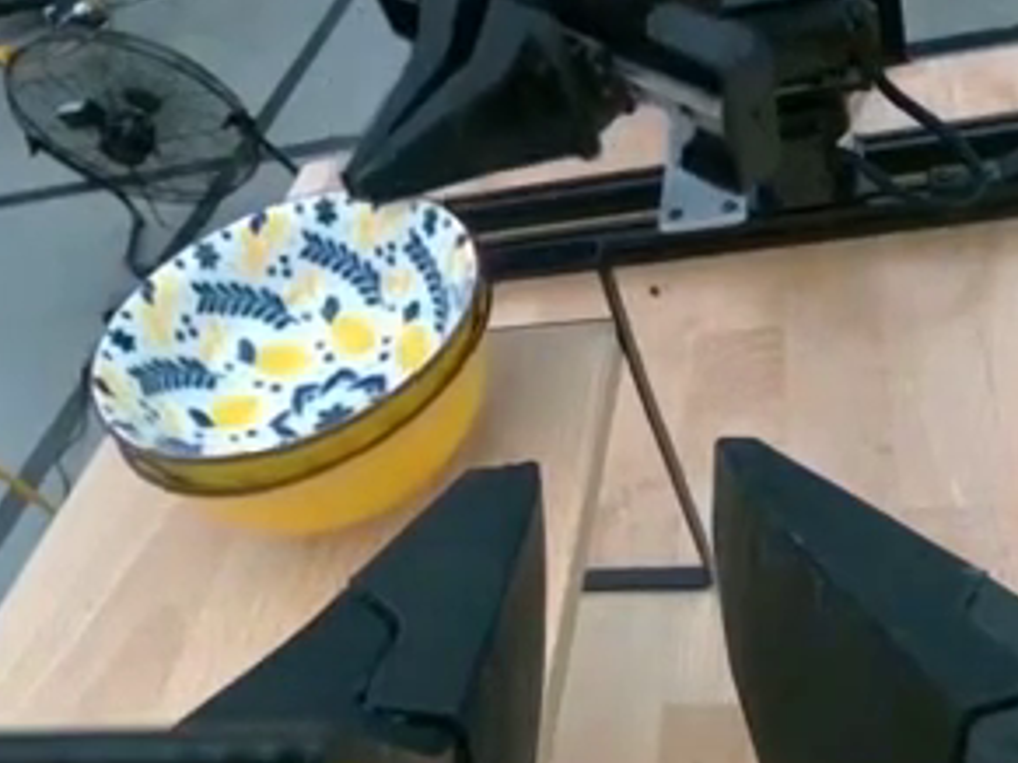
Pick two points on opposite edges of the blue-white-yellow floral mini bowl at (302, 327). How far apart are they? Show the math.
Actual span ≈ 11.5 cm
Opposite edges: (112, 429), (472, 249)
Apparent span = √((472 − 112)² + (429 − 249)²) = 402 px
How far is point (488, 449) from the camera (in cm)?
36.0
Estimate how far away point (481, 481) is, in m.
0.10
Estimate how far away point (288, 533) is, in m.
0.32
